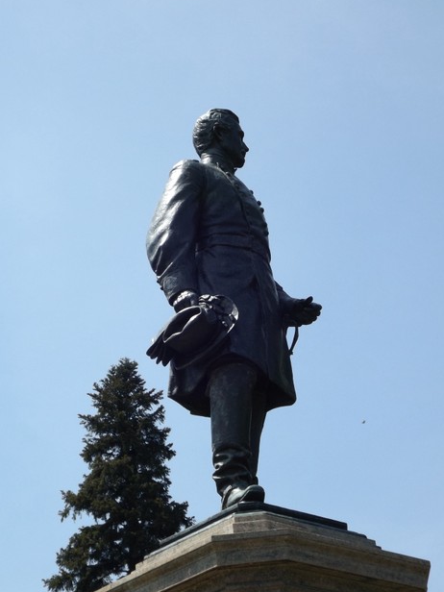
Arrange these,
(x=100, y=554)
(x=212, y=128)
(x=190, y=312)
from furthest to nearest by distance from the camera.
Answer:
1. (x=100, y=554)
2. (x=212, y=128)
3. (x=190, y=312)

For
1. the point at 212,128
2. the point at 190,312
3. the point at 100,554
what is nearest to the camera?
the point at 190,312

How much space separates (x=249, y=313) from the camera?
6.19 metres

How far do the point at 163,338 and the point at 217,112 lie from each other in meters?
2.08

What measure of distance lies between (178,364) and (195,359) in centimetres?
18

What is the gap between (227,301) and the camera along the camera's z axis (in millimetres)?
6102

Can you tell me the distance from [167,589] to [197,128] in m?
3.51

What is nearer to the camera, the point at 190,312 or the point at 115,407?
the point at 190,312

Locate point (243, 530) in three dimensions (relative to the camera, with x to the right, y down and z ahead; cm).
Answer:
(11, 120, 507)

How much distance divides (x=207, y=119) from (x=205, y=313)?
2017 millimetres

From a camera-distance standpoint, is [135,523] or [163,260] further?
[135,523]

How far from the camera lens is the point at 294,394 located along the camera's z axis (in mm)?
6397

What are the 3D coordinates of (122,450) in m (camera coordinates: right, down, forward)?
(-2.55, 3.96, 25.28)

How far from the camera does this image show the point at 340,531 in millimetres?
5638

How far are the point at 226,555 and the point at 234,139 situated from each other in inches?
134

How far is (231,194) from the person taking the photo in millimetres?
6739

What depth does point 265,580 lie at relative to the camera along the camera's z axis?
16.2 ft

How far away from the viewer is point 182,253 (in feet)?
20.4

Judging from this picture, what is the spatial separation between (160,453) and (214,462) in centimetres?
1988

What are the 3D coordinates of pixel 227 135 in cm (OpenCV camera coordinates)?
(4, -117, 724)

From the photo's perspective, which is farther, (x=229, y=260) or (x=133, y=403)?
(x=133, y=403)

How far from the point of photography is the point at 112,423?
85.3 ft

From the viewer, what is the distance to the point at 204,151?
723cm
